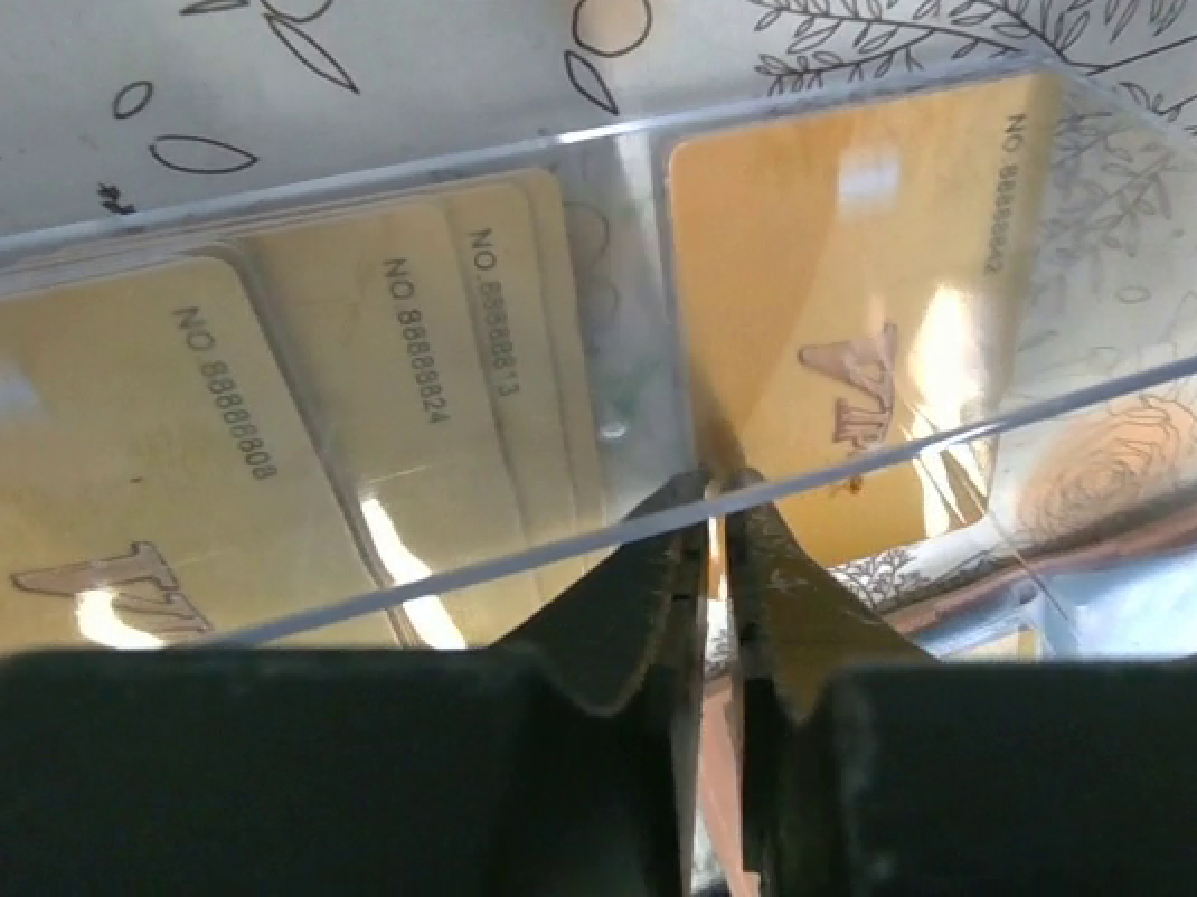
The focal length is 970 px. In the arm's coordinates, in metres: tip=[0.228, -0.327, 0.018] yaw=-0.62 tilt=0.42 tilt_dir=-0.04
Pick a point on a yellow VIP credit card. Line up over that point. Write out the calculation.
Yellow VIP credit card: pixel (853, 213)
Where the gripper would land: (702, 464)
Error right in the picture ~ 0.020 m
Error up in the picture ~ 0.044 m
Picture right, in the arm's axes = (cos(yaw), sin(yaw)) = (cos(-0.62), sin(-0.62)) = (0.814, -0.581)
Picture up, in the arm's axes = (-sin(yaw), cos(yaw)) = (0.581, 0.814)
Move = error right * picture right + error up * picture up = 0.020 * (0.814, -0.581) + 0.044 * (0.581, 0.814) = (0.042, 0.024) m
Goal = tip + move = (0.228, -0.327) + (0.042, 0.024) = (0.270, -0.303) m
Distance to move = sqrt(0.042**2 + 0.024**2) = 0.048 m
Lined up before the move (within 0.02 m)? 0.048 >= 0.02, so no
